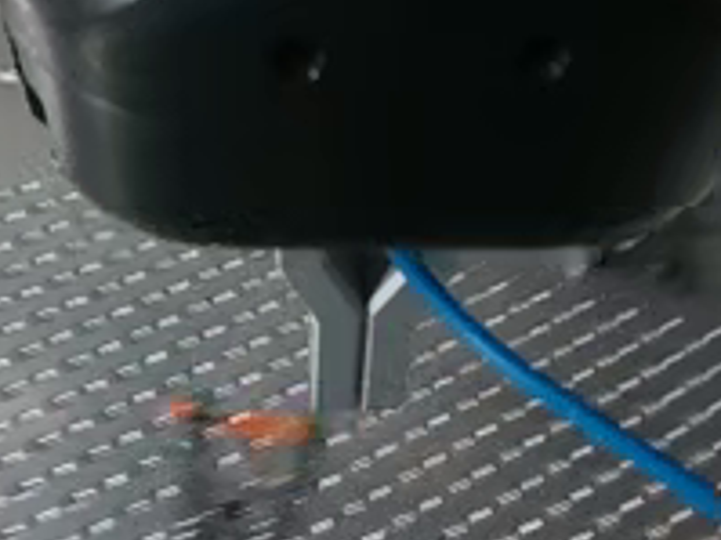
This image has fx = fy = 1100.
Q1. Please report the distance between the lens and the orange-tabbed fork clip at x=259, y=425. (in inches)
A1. About 17.0 inches.

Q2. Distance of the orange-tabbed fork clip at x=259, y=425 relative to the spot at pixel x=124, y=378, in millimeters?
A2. About 58 millimeters.

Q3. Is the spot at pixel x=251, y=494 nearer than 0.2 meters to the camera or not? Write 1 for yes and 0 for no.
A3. 0

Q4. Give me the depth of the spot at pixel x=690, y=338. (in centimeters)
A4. About 50.7 centimeters.

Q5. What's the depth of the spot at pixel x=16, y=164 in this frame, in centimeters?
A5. About 50.4 centimeters.

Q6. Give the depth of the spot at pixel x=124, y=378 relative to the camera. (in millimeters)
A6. About 437 millimeters.

